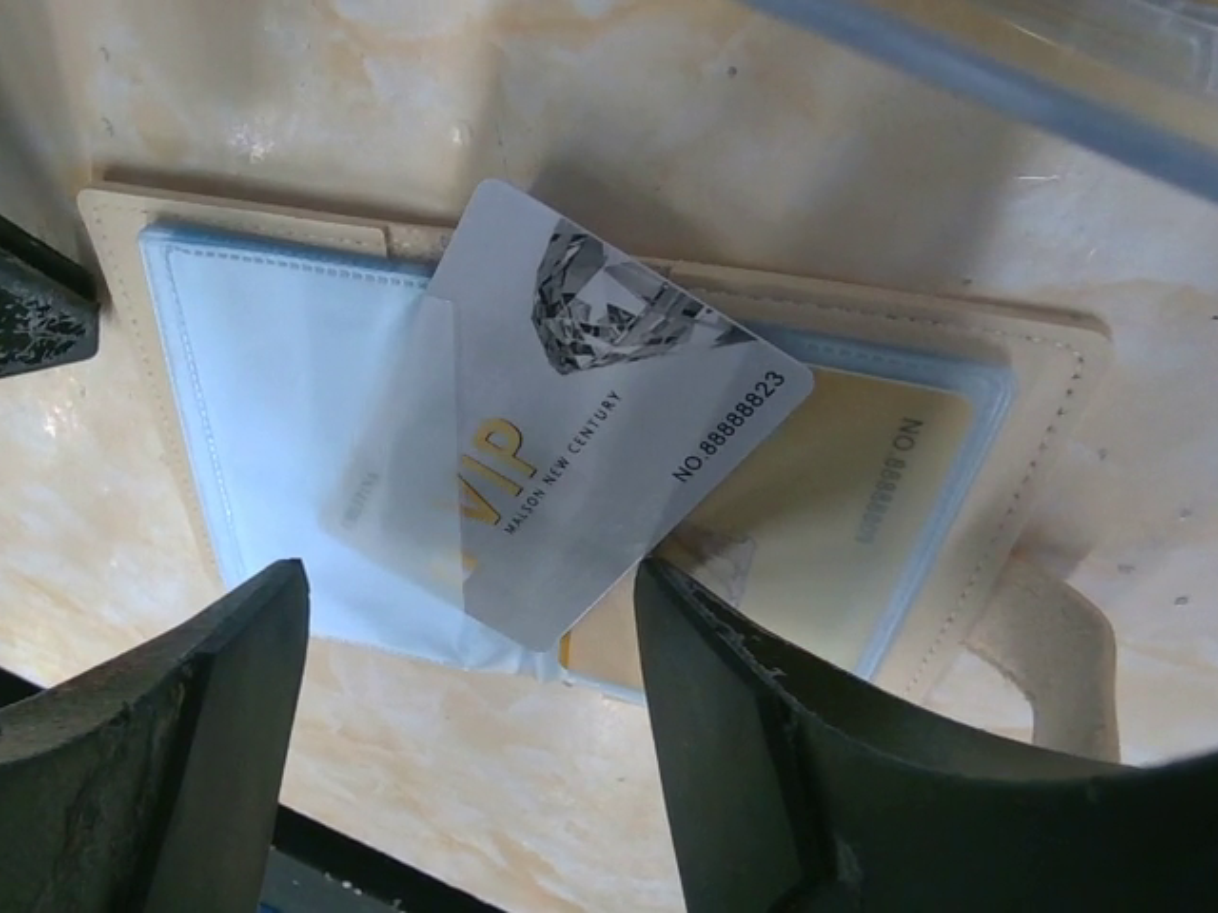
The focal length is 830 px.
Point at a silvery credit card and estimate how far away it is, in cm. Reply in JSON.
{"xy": [579, 400], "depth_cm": 13.1}
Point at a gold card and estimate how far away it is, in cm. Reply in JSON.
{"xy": [798, 541], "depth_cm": 14.2}
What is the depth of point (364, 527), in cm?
16.4
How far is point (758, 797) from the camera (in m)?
0.085
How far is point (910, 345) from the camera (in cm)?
11.6
